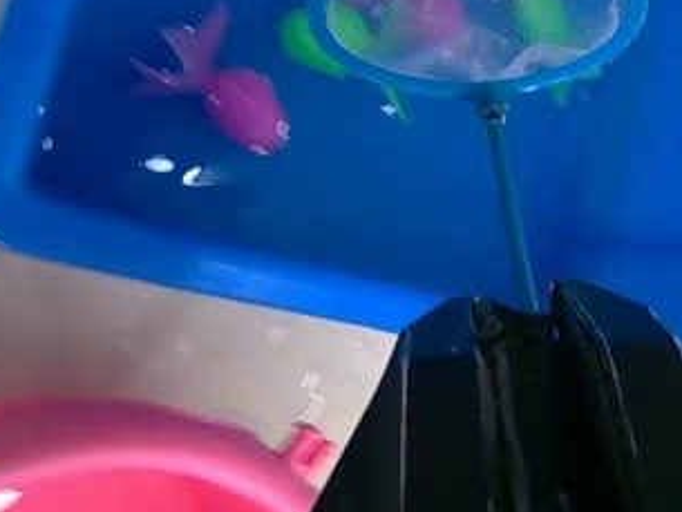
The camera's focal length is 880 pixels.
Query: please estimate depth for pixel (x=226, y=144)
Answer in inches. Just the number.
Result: 8.5
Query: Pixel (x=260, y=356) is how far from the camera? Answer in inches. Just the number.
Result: 8.8
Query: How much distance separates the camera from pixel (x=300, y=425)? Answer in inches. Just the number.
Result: 9.1
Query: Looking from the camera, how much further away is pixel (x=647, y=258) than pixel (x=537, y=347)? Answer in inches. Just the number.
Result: 5.8
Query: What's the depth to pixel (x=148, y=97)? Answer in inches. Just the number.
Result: 8.2
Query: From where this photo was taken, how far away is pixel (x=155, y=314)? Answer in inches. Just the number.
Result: 8.3
